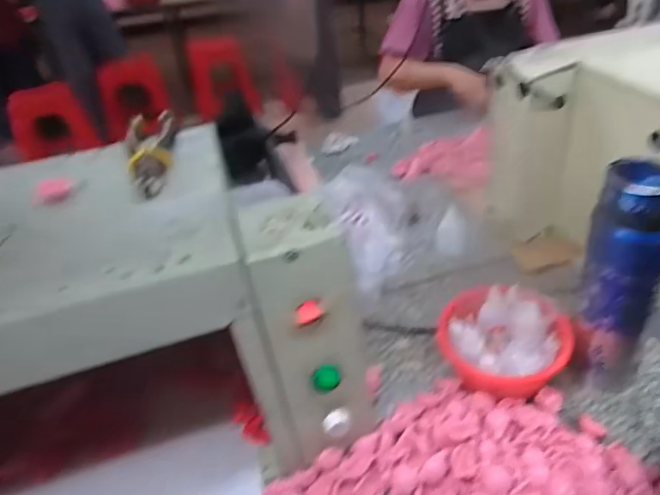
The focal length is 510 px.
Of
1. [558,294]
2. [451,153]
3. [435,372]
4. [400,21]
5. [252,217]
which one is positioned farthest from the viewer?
[400,21]

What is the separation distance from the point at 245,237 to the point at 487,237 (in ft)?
1.60

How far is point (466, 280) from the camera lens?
2.557 ft

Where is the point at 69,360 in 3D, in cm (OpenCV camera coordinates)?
(-25.2, 10.9, 53.2)

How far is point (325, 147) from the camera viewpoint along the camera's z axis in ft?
4.06

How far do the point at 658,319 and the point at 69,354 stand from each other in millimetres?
700

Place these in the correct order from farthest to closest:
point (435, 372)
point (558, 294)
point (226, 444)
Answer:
point (558, 294) > point (435, 372) > point (226, 444)

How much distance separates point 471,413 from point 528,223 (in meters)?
0.35

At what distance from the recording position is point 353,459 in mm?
546

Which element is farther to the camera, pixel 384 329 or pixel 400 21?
pixel 400 21

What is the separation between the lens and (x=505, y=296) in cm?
61.6

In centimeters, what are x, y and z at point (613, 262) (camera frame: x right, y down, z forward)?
(28.5, 1.5, 48.5)

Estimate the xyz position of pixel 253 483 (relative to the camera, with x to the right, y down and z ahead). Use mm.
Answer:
(-79, 249, 568)

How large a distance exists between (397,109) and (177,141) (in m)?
2.05

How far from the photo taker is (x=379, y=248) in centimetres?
81.0

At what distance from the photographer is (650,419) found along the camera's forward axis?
54.4 cm

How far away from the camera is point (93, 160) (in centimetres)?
58.9

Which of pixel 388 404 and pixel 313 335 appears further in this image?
pixel 388 404

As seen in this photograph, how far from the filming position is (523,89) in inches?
25.60

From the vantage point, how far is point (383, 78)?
1401 mm

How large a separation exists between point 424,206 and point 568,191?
0.28 metres

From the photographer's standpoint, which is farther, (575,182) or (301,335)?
(575,182)

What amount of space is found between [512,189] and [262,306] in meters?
0.47
